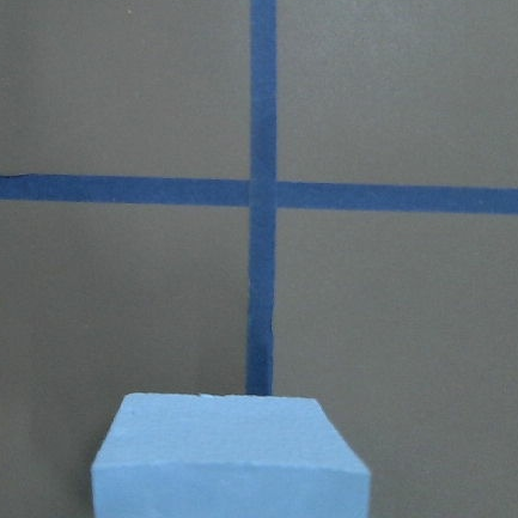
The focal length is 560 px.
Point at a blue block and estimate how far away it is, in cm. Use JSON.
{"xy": [180, 455], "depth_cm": 12.2}
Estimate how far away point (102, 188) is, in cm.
20.5
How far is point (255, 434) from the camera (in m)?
0.13
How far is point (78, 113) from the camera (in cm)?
20.7
